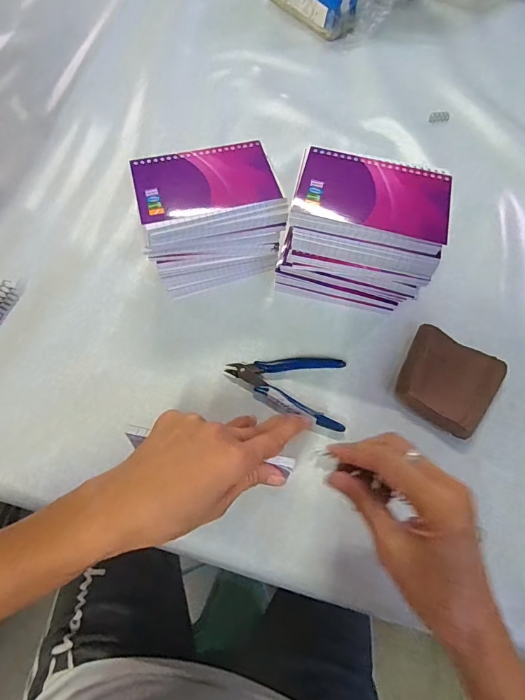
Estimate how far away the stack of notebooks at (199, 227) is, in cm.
42.4
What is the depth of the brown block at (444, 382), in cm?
40.2
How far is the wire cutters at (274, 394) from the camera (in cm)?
40.3
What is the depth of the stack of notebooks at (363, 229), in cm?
41.0
